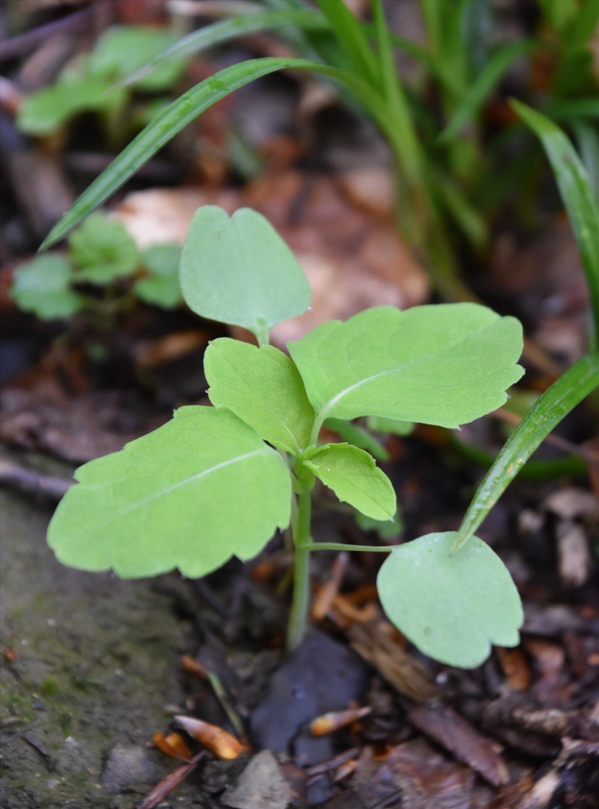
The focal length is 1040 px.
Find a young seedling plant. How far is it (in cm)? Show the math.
Location: (282, 449)
Opposite edges: (84, 465), (505, 569)
Span in the image = √((505 − 84)² + (569 − 465)²) = 434 px
Actual span ≈ 6.5 cm
Distance from the camera = focal length × actual span / span in the image = 1040 × 6.5 / 434 = 15.6 cm
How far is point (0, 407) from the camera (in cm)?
22.2
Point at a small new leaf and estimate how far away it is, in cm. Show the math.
Location: (174, 501)
Opposite edges: (48, 540), (283, 467)
Span in the image = √((283 − 48)² + (540 − 467)²) = 246 px
Actual span ≈ 3.5 cm
Distance from the camera = focal length × actual span / span in the image = 1040 × 3.5 / 246 = 14.8 cm
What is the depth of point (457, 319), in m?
0.168
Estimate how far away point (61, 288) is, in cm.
23.1
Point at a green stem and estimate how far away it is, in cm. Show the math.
Location: (300, 564)
Opposite edges: (295, 648), (307, 470)
Span in the image = √((307 − 295)² + (648 − 470)²) = 178 px
Actual span ≈ 2.9 cm
Distance from the camera = focal length × actual span / span in the image = 1040 × 2.9 / 178 = 16.9 cm
